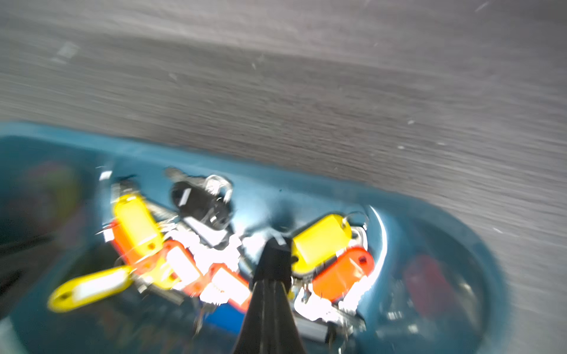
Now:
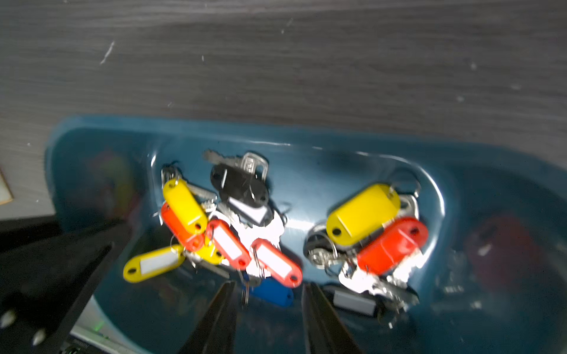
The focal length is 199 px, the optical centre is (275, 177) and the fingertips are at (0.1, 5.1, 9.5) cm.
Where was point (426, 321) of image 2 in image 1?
[371, 346]
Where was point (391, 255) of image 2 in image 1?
[342, 283]
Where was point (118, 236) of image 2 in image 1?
[41, 256]
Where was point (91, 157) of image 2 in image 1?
[33, 166]
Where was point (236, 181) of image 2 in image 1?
[198, 201]
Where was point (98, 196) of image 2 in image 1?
[32, 207]
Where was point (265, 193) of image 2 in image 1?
[226, 217]
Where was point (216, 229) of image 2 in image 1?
[171, 251]
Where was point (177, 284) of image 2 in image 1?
[121, 310]
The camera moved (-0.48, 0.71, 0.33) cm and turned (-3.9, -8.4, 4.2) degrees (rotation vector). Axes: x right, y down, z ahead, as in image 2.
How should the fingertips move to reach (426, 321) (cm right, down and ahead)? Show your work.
In image 1: (371, 346)
Lens distortion: small
Corrected for the turn = (371, 346) rotated by (3.9, 8.4, -4.2) degrees = (416, 329)
Parallax in x = 416 - 426 = -10 px
Pixels from centre = 416 - 275 = 141 px
Depth = (focal length · move right - pixels from centre · move ahead) / parallax = (199 · (-0.48) - 141 · 0.33) / (-10) = (-95.52 - 46.53) / (-10) = -142.05 / (-10) = 14.2 cm
Right of the camera ≈ 10.8 cm
Down from the camera ≈ 9.6 cm
From the fingertips = (right, down, depth) - fingertips = (10.8, 9.6, 14.2) - (0.1, 5.1, 9.5) = (10.7, 4.5, 4.7) cm
Between the fingers? no
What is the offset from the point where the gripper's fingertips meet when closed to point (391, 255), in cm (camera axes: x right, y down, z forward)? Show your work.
In image 1: (342, 283)
Lens distortion: small, but non-square pixels can throw off triangulation
Depth ≈ 13.0 cm
Right of the camera ≈ 7.6 cm
Down from the camera ≈ 4.8 cm
From the fingertips = (right, down, depth) - fingertips = (7.6, 4.8, 13.0) - (0.1, 5.1, 9.5) = (7.5, -0.3, 3.5) cm
Between the fingers? no
